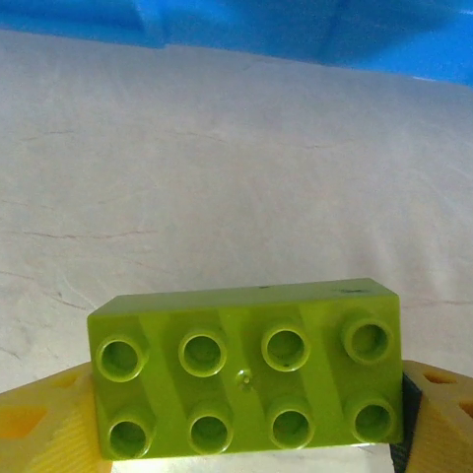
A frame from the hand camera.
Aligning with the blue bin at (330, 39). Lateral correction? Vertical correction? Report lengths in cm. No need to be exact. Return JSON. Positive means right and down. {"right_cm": 2, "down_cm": -7}
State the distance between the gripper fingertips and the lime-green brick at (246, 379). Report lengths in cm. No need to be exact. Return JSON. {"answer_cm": 2}
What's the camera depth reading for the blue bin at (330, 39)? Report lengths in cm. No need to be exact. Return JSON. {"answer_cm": 10}
